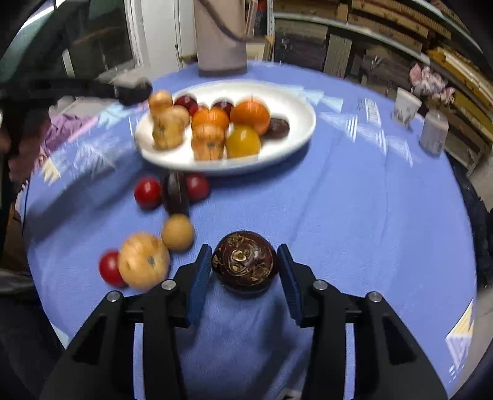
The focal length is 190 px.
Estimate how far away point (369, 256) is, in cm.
14.2
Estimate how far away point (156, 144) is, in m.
0.219
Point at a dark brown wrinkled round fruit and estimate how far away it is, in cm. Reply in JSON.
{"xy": [243, 258], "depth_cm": 10.8}
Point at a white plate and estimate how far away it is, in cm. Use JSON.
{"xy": [281, 102], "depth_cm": 28.6}
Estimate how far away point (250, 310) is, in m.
0.123
